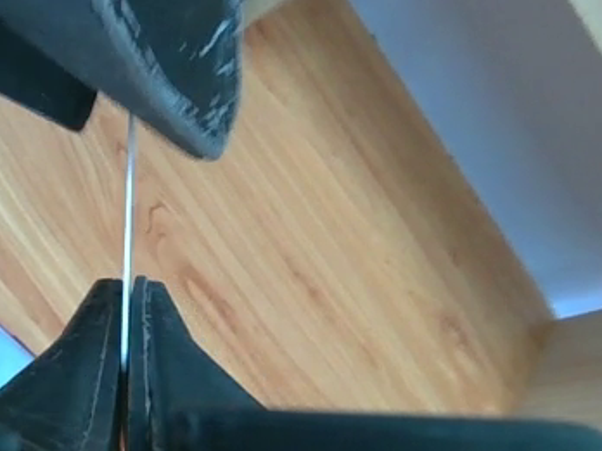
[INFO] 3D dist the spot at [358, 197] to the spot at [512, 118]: 19.2 centimetres.
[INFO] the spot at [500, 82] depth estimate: 68.9 centimetres.
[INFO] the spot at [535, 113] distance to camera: 69.2 centimetres.
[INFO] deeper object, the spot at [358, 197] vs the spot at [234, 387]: The spot at [358, 197].
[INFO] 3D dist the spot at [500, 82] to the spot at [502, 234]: 14.2 centimetres.
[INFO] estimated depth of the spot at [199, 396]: 8.8 centimetres.
